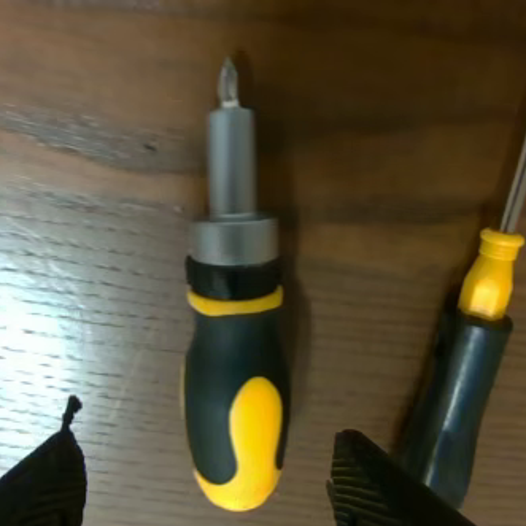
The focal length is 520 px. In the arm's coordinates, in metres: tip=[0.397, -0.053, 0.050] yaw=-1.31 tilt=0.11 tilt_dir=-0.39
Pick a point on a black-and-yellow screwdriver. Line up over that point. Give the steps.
Black-and-yellow screwdriver: at (235, 388)
Where the gripper would land: (195, 369)
Offset right in the picture ≈ 0.011 m
Offset up in the picture ≈ -0.003 m
Picture right, in the arm's axes = (cos(yaw), sin(yaw)) = (cos(-1.31), sin(-1.31)) = (0.258, -0.966)
Picture up, in the arm's axes = (-sin(yaw), cos(yaw)) = (0.966, 0.258)
Move = offset right * picture right + offset up * picture up = 0.011 * (0.258, -0.966) + (-0.003) * (0.966, 0.258) = (0.000, -0.011) m
Goal = tip + move = (0.397, -0.053) + (0.000, -0.011) = (0.397, -0.064) m
Length of the move = sqrt(0.000^2 + (-0.011)^2) = 0.011 m
Lined up before the move (within 0.02 m)? 0.011 < 0.02, so yes
